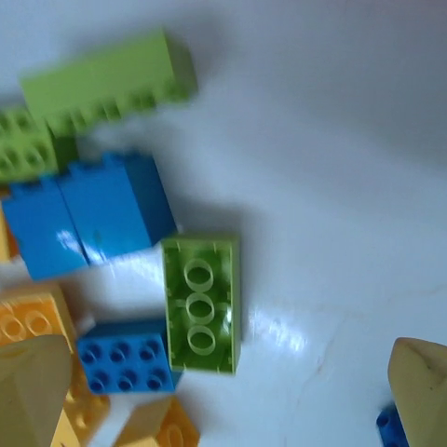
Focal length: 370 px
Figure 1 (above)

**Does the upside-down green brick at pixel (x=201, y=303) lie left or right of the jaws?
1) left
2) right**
1

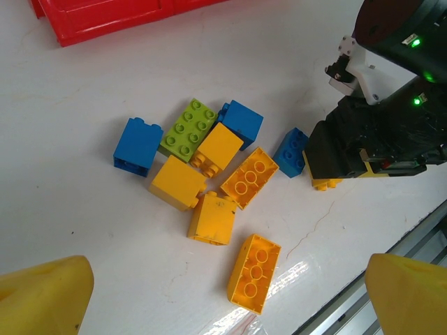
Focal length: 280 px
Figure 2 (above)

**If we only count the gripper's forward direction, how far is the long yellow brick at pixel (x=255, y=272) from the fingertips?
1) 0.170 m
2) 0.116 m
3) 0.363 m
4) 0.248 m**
2

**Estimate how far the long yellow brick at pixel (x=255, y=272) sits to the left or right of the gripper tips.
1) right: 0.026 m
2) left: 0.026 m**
1

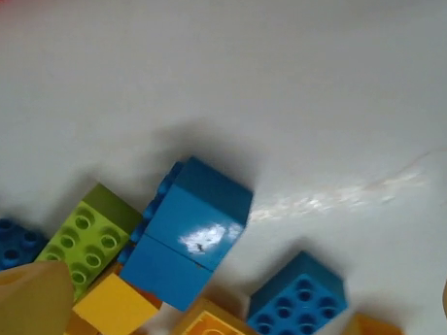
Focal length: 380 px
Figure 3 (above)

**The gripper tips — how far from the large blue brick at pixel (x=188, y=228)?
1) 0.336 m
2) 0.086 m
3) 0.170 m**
2

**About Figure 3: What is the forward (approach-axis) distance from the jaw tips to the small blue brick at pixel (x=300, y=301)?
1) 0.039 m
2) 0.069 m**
2

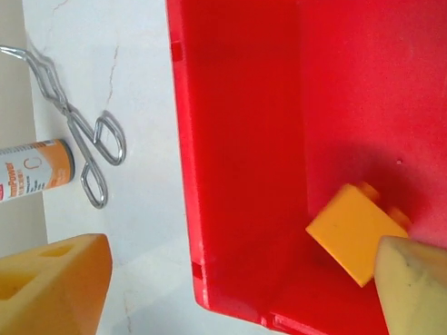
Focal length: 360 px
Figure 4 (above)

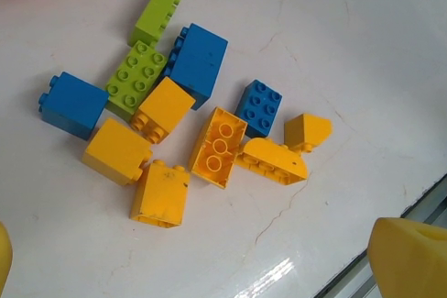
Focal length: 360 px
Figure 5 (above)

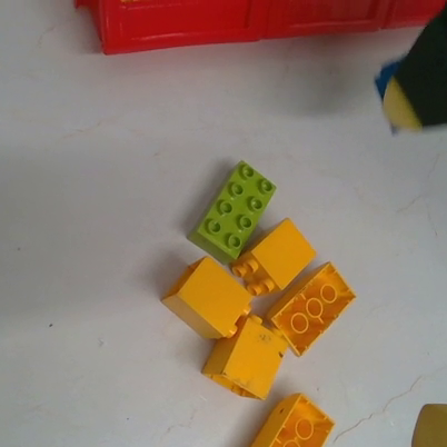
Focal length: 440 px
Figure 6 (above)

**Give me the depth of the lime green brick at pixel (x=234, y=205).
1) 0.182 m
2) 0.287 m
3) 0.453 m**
2

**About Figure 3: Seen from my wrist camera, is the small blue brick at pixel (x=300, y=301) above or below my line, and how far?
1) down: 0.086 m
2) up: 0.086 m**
1

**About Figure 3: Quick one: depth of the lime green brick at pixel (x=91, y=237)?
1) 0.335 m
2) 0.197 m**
2

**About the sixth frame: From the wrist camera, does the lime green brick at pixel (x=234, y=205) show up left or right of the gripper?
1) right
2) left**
1

